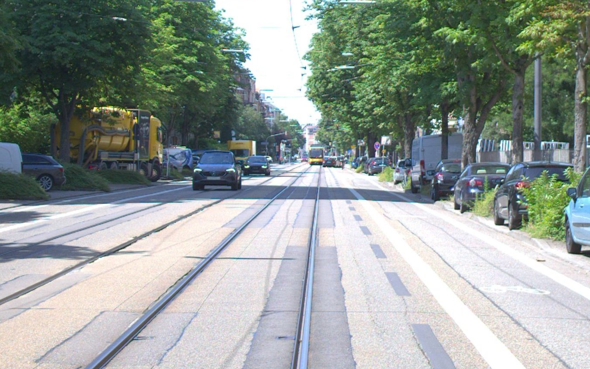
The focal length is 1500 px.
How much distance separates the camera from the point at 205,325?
13391 mm

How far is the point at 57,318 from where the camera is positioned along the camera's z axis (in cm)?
1381

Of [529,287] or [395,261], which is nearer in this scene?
[529,287]

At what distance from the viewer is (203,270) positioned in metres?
19.6

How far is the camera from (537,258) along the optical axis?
23118mm

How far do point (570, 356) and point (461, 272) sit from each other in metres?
8.42

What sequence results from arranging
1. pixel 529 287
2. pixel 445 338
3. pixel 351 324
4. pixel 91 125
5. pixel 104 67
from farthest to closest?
pixel 91 125 → pixel 104 67 → pixel 529 287 → pixel 351 324 → pixel 445 338

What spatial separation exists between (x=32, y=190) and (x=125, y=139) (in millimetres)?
30368

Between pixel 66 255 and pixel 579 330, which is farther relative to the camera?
pixel 66 255

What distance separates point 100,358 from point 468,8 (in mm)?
29613

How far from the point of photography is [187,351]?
11.6 meters

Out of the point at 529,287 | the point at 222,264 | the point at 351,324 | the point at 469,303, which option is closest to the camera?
the point at 351,324

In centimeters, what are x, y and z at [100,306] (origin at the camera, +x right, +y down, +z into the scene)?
(-193, 120, 1491)

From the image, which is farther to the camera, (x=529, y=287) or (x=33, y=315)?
(x=529, y=287)

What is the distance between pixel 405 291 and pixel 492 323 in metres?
3.02

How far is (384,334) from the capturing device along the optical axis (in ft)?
41.9

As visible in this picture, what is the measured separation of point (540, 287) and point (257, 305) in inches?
173

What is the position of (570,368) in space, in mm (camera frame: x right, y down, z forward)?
(2044, 1358, 11080)

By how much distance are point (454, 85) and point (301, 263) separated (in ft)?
122

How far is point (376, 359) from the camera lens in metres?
11.3

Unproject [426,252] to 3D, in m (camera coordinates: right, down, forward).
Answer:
(2.08, 1.06, 23.61)

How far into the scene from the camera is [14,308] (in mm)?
14734

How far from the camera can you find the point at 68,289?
16.6m
